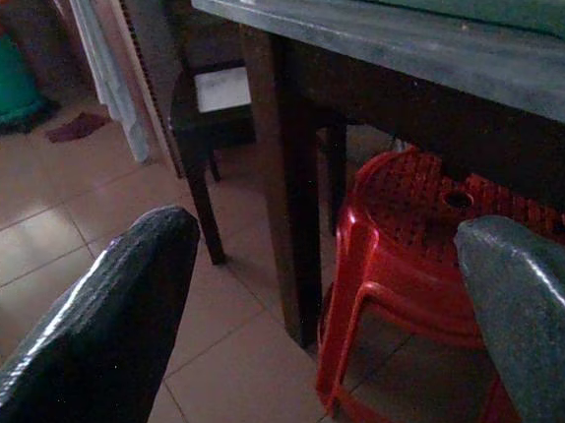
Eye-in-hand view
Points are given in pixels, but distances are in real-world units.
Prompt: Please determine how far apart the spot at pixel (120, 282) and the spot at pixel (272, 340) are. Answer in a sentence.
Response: It comes to 90.9 cm.

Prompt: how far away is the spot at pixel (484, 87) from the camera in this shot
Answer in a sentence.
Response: I'd say 23.7 cm.

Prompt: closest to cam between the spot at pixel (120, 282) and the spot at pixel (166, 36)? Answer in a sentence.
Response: The nearer one is the spot at pixel (120, 282).

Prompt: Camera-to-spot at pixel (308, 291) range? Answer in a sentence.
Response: Its depth is about 79.0 cm.

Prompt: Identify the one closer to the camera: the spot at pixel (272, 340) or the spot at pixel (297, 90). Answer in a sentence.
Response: That's the spot at pixel (297, 90).

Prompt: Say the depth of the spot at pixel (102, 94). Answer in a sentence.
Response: The spot at pixel (102, 94) sits about 137.7 cm away.

